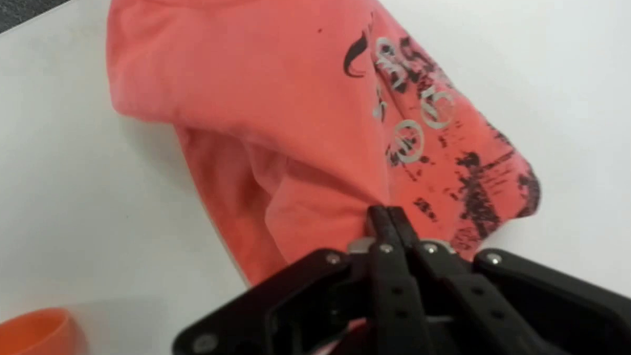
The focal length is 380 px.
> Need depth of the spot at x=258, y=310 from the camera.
~97 mm
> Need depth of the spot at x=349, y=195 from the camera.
~171 mm
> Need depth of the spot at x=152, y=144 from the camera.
~282 mm
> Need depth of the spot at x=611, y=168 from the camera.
~317 mm
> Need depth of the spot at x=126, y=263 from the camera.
~286 mm
